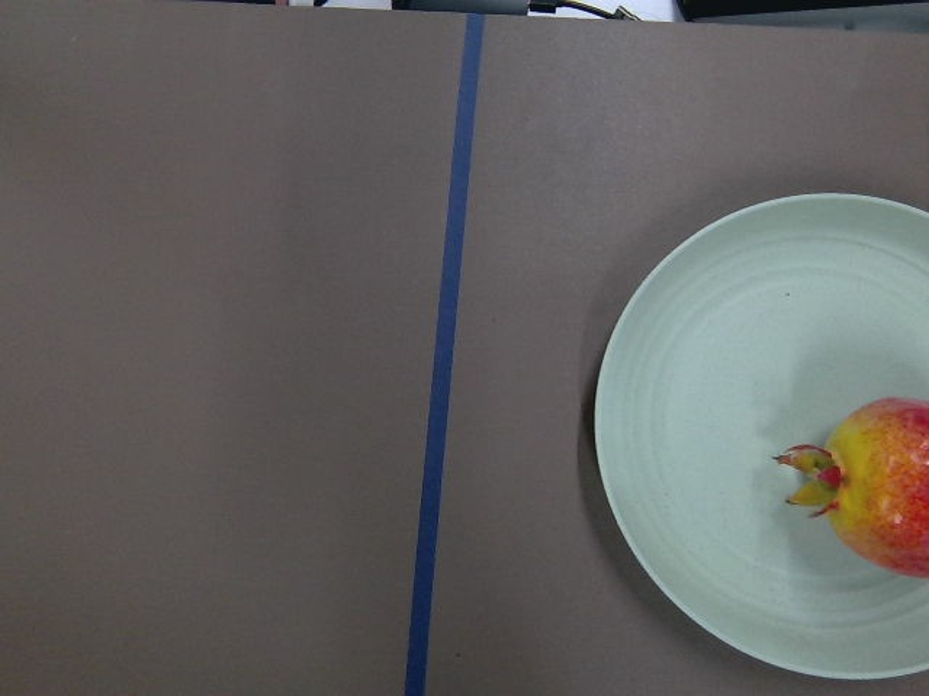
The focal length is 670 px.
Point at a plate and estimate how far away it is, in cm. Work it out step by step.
Pixel: (781, 319)
Endpoints: (762, 205), (762, 659)
Size in pixels = 659 - 205 = 454 px
Real size: about 21.7 cm
Depth = focal length * real size / size in pixels = 670 * 21.7 / 454 = 32.0 cm
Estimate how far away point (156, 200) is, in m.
0.375
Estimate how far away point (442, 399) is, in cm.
35.8
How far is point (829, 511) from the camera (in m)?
0.309
